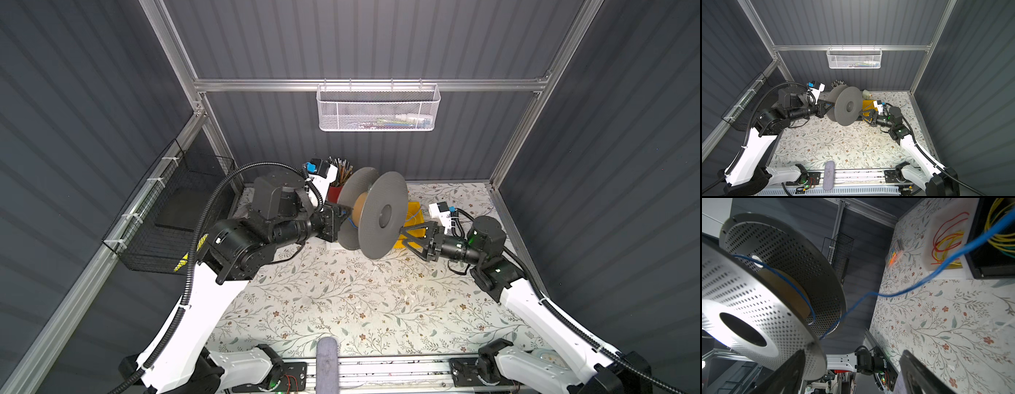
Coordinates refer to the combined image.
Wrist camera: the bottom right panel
<question>What move in the gripper's own frame would carry the fingertips to the black bin at (x=975, y=265)? Give it in millimetres.</question>
<answer>Right by 255 mm / up by 33 mm / forward by 162 mm</answer>
